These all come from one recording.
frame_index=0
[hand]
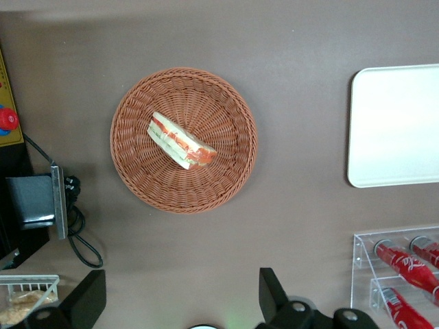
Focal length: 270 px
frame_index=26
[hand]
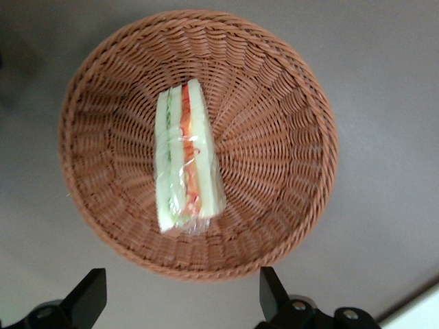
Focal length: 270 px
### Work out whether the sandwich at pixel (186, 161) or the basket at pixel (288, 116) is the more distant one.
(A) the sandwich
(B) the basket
B

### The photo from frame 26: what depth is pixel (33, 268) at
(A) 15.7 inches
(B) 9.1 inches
A

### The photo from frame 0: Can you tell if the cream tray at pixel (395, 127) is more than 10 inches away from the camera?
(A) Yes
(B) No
A

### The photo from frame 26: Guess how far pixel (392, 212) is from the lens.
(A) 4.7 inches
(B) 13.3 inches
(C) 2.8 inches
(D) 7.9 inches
B

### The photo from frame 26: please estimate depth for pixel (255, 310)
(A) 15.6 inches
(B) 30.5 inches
A

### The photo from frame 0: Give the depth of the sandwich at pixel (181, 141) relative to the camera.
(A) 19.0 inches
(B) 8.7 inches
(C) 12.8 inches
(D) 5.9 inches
A

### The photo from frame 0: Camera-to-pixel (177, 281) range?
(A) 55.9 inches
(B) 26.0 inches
B

